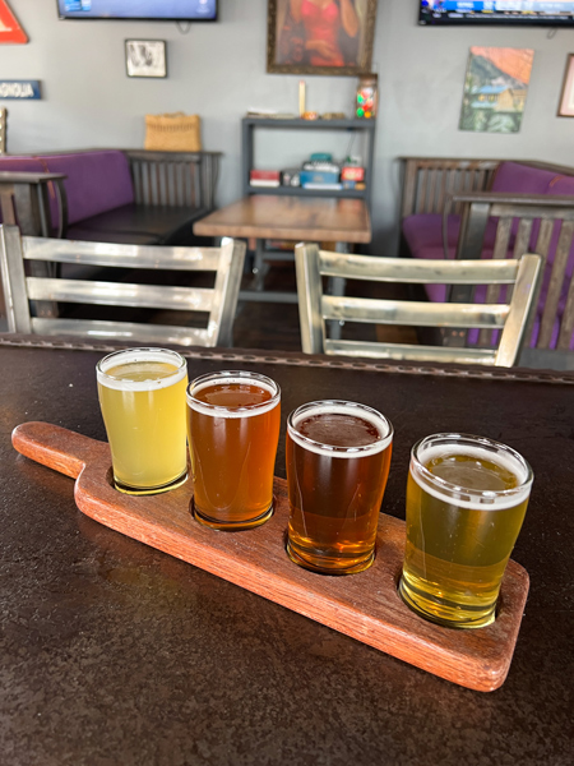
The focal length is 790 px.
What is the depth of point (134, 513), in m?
0.540
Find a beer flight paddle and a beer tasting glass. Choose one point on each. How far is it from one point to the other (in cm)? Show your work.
Beer flight paddle: at (281, 576), depth ≈ 49.7 cm
Beer tasting glass: at (461, 526), depth ≈ 45.7 cm
Offset across the image ≈ 11.2 cm
Depth offset = 49.7 - 45.7 = 4.0 cm
Total distance = √(offset across the image² + depth offset²) = √(11.2² + 4.0²) = 11.9 cm
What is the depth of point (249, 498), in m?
0.530
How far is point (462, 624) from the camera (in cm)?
47.3
